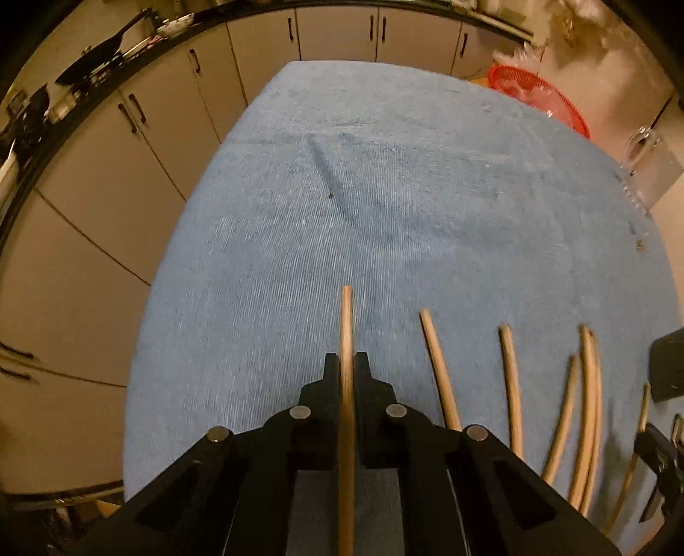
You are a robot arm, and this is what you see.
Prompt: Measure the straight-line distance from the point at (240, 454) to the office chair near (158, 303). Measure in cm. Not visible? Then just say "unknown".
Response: unknown

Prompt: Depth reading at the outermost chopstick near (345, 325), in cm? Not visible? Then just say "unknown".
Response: roughly 13.0 centimeters

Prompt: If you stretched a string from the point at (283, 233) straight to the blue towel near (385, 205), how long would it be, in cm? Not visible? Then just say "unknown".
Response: roughly 6.9 centimeters

